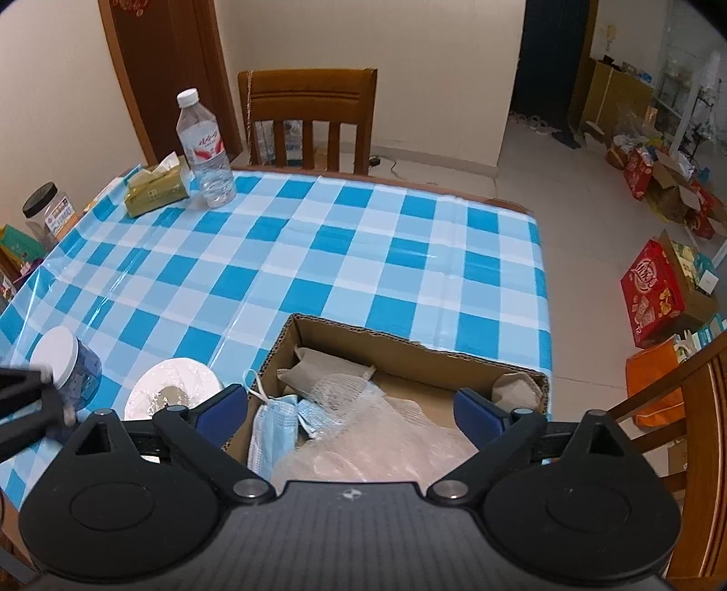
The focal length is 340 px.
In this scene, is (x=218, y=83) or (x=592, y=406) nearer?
(x=592, y=406)

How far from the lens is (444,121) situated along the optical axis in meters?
1.676

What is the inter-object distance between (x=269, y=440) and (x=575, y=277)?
1627 mm

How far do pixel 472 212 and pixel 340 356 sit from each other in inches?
13.31

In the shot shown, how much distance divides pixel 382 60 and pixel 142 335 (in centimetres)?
181.4

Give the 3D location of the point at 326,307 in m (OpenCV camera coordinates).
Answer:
(-0.034, -0.006, 0.409)

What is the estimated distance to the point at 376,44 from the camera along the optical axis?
138.6cm

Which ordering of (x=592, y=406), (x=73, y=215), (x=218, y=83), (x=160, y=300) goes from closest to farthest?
1. (x=160, y=300)
2. (x=73, y=215)
3. (x=592, y=406)
4. (x=218, y=83)

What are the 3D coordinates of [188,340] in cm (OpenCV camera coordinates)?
(-20.6, 3.6, 38.6)

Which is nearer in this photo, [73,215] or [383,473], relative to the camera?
[383,473]

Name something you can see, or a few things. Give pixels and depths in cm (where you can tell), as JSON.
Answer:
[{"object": "black-lidded jar", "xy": [45, 214]}, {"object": "wooden chair", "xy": [309, 118], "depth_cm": 77.5}, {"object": "tissue pack", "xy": [154, 189], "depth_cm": 52.3}, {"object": "rolled brown cloth", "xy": [327, 368], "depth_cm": 30.0}, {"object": "blue-checked table", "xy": [318, 255], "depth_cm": 45.9}, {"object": "water bottle", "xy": [204, 150]}]

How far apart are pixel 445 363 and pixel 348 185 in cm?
38.2

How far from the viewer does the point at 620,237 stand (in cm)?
155.9

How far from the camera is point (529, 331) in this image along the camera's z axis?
1.239ft

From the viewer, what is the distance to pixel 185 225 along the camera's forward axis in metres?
0.517

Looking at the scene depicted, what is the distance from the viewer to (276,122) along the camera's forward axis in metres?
0.813

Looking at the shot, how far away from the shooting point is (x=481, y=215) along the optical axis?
19.86 inches

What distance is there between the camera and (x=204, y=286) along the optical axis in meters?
0.436
